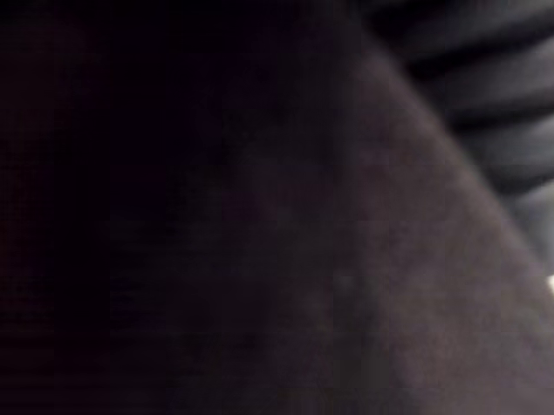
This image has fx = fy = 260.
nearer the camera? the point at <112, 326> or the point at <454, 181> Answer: The point at <112, 326>
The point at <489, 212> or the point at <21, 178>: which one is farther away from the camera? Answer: The point at <489, 212>
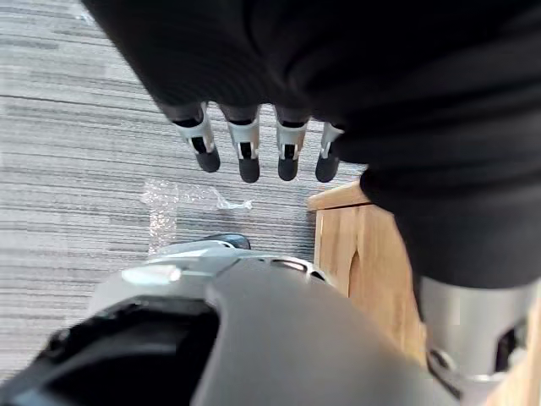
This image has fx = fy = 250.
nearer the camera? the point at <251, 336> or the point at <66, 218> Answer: The point at <251, 336>
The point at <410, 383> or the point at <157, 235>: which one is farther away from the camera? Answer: The point at <157, 235>
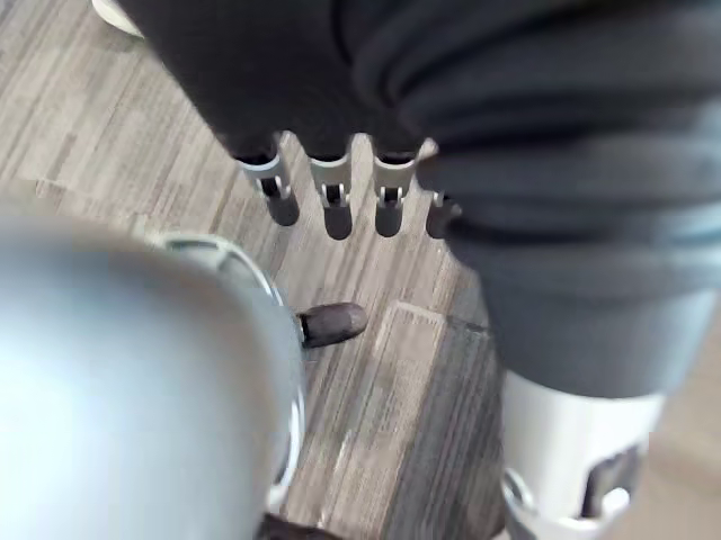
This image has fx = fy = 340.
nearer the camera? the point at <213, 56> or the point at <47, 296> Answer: The point at <213, 56>
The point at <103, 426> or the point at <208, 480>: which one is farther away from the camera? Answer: The point at <208, 480>
